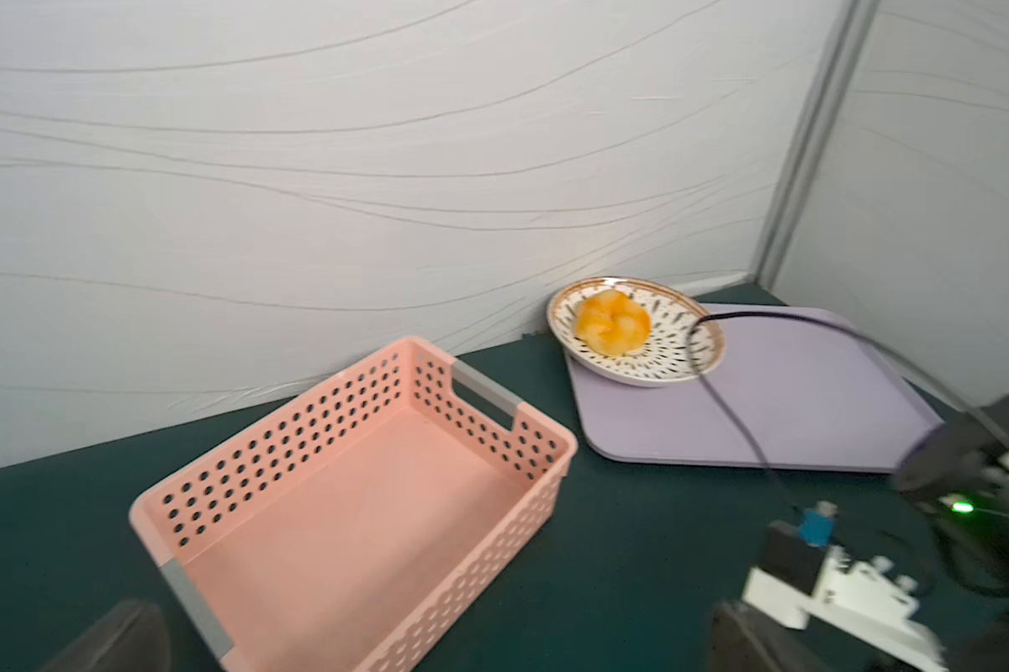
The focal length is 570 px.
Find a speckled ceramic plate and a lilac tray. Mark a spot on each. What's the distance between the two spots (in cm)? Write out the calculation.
Speckled ceramic plate: at (657, 364), depth ≈ 65.8 cm
Lilac tray: at (832, 412), depth ≈ 61.3 cm
Offset across the image ≈ 17.8 cm
Depth offset = 65.8 - 61.3 = 4.5 cm
Distance = √(offset across the image² + depth offset²) = √(17.8² + 4.5²) = 18.4 cm
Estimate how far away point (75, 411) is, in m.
0.558
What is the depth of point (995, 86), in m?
0.585
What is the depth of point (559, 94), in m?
0.601
